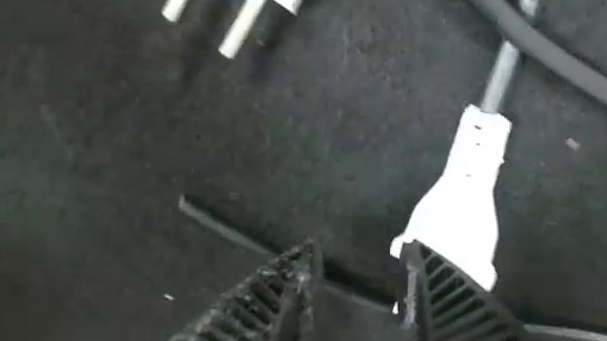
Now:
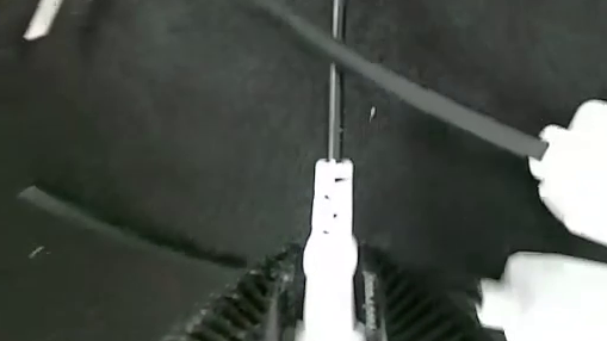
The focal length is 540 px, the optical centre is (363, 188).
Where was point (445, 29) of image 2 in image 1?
out of view
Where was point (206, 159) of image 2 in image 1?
[372, 194]
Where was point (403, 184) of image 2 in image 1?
[601, 225]
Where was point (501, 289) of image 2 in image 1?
out of view
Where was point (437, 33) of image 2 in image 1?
out of view
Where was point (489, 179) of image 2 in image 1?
out of view
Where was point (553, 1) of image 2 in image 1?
out of view
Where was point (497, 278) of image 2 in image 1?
out of view
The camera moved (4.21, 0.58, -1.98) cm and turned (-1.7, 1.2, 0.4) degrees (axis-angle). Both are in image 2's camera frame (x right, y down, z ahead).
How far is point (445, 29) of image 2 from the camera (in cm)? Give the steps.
Same point in image 1: out of view, so can't triangulate
Depth ≈ 13.2 cm
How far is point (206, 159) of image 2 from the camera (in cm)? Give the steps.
Same point in image 1: (372, 194)
Lens distortion: small
Corrected for the turn = (372, 194) rotated by (1.7, -1.2, -0.4) degrees = (361, 178)
Shift in x = 361 - 206 = 155 px
Pixels from centre = 361 - 363 = -2 px
Depth = (focal length × move right - pixels from centre × move ahead) / shift = (540 × 4.21 - (-2) × (-1.98)) / 155 = (2273.4 - 3.96) / 155 = 2269.44 / 155 = 14.6 cm
